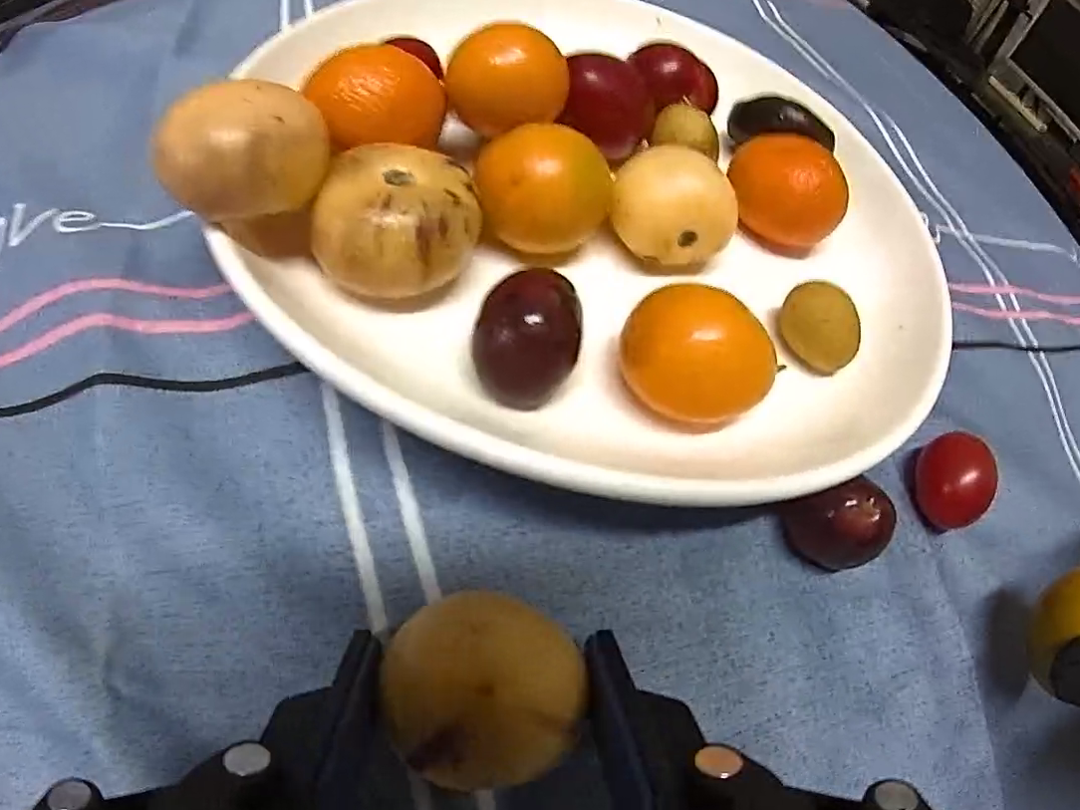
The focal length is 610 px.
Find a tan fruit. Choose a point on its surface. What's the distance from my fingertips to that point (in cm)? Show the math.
Where the fingertips would meet: pixel (478, 647), depth ≈ 13.1 cm
Tan fruit: pixel (482, 688), depth ≈ 10.1 cm
Forward = object depth - fingertip depth = 10.1 - 13.1 = -3.0 cm
Right of the fingertips ≈ 0.1 cm
Down from the fingertips ≈ -0.1 cm
Straight-line distance = √(forward² + right² + down²) = √((-3.0)² + 0.1² + (-0.1)²) = 3.0 cm
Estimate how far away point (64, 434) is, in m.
0.137
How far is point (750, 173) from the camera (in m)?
0.170
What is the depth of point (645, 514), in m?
0.150
